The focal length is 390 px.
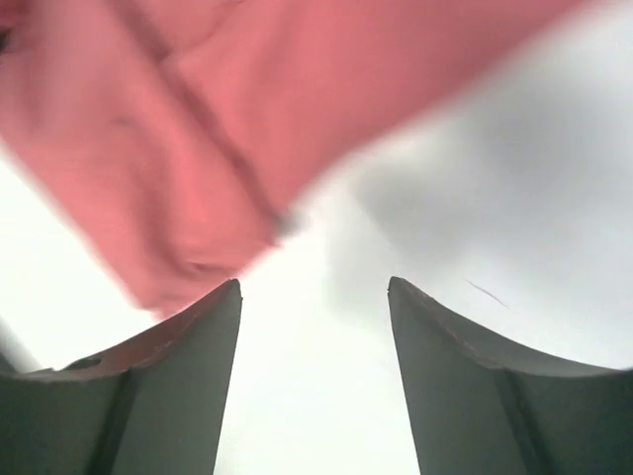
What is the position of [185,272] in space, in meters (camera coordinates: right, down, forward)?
(-0.094, 0.022, 0.266)

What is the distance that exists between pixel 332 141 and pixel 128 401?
183mm

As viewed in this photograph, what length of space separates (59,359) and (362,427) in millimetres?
264

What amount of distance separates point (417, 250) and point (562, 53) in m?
0.12

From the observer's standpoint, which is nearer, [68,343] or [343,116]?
[343,116]

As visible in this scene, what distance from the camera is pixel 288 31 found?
0.21 metres

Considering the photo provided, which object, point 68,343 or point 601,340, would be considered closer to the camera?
point 601,340

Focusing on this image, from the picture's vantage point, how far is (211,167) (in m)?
0.24

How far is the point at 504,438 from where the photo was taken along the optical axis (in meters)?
0.07

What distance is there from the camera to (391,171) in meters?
0.22

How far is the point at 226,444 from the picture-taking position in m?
0.30

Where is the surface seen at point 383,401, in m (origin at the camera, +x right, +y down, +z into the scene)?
(0.043, 0.108, 0.257)

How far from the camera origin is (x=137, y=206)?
9.75 inches

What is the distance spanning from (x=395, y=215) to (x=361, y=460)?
18.0cm

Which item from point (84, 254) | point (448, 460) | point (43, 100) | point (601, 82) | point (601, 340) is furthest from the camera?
point (84, 254)

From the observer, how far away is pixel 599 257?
20.3 centimetres

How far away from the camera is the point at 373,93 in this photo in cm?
20.9
